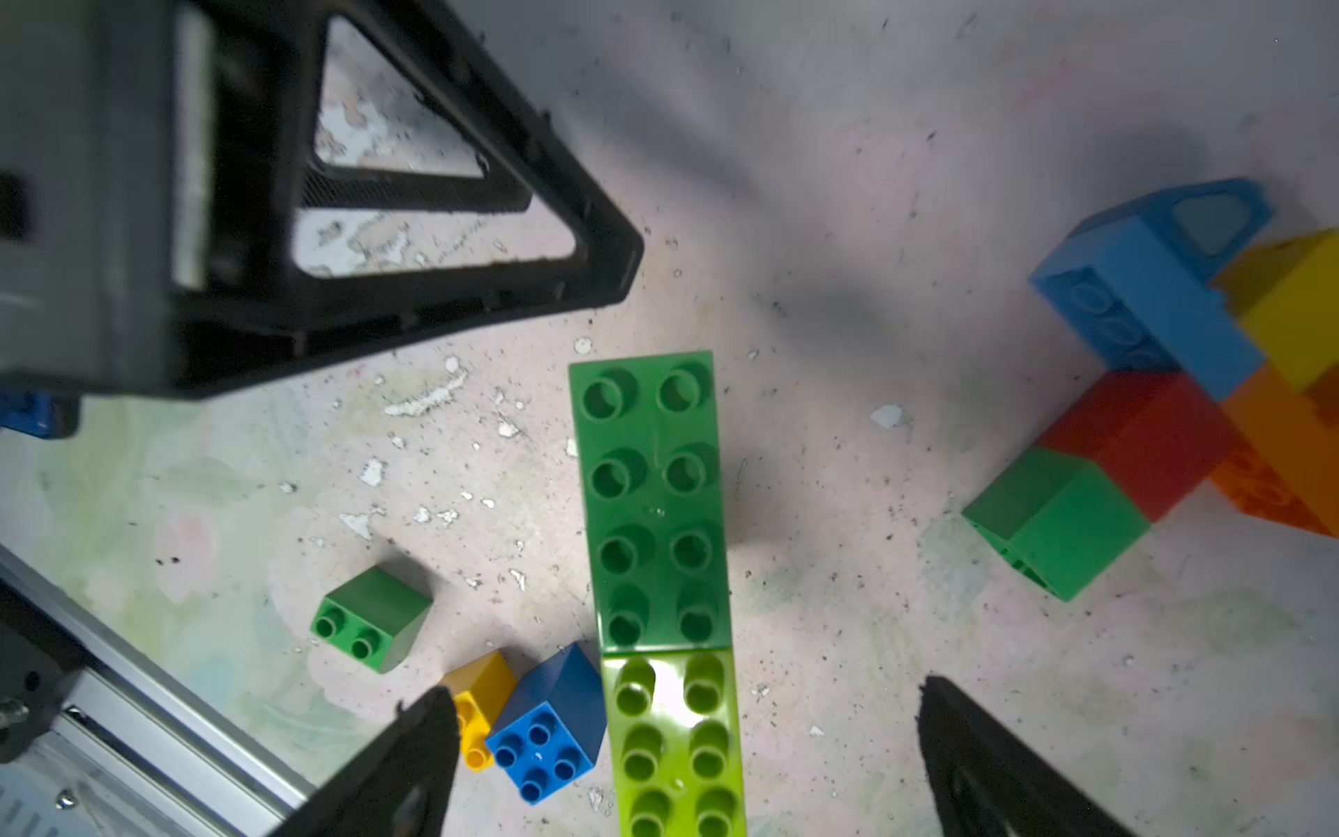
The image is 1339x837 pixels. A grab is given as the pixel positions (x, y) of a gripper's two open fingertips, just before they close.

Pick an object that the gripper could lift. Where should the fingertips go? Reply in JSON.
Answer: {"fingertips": [[338, 561], [425, 675]]}

